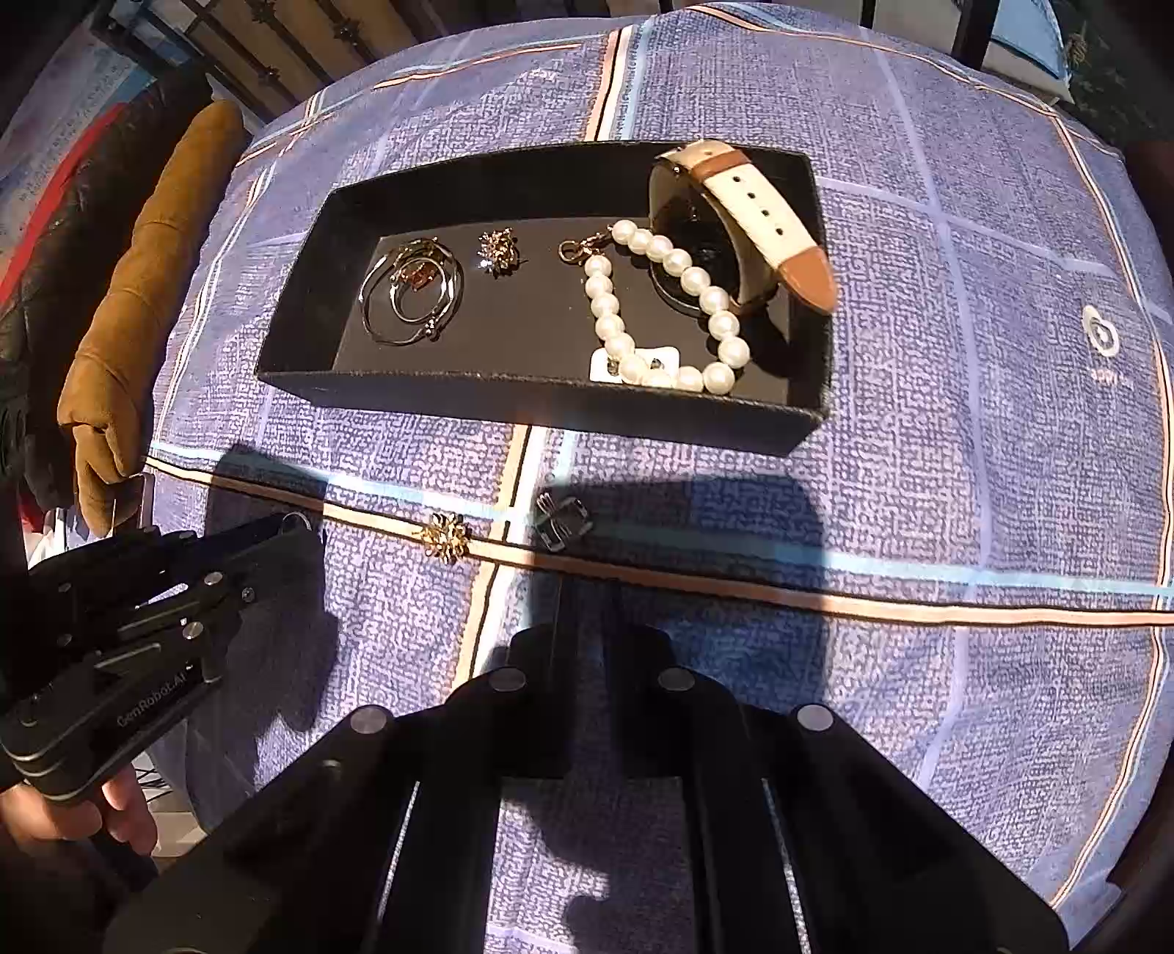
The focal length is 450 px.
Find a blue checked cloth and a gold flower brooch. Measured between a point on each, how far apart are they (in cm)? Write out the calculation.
Blue checked cloth: pixel (954, 440), depth ~ 11.3 cm
Gold flower brooch: pixel (445, 536), depth ~ 15.2 cm
Offset across the image ~ 17.6 cm
Depth offset = 15.2 - 11.3 = 3.9 cm
Distance = sqrt(offset across the image**2 + depth offset**2) = sqrt(17.6**2 + 3.9**2) = 18.0 cm
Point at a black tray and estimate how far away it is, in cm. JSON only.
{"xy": [513, 401], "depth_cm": 13.1}
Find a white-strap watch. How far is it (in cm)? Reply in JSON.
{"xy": [742, 213], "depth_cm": 9.1}
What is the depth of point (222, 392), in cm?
19.6
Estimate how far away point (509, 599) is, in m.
0.143
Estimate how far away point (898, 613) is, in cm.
10.8
